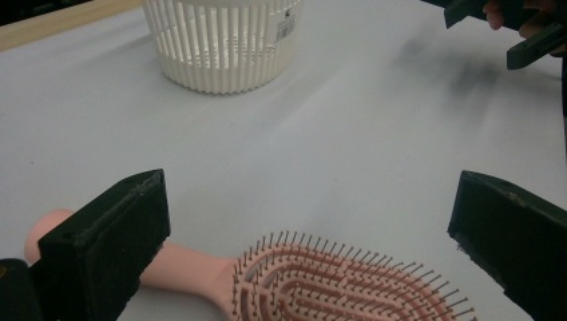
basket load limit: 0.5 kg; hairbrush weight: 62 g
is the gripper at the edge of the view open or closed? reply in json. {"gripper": "open"}
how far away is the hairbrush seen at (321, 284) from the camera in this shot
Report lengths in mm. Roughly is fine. 166 mm
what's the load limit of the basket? 0.5 kg
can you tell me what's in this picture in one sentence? a pink vented hairbrush lies on a white table between dark gripper fingers, with a white slatted plastic basket behind it and part of another dark gripper with someone's fingers at the top right.
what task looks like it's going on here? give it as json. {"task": "probably picking up the hairbrush, perhaps to put it in the basket"}
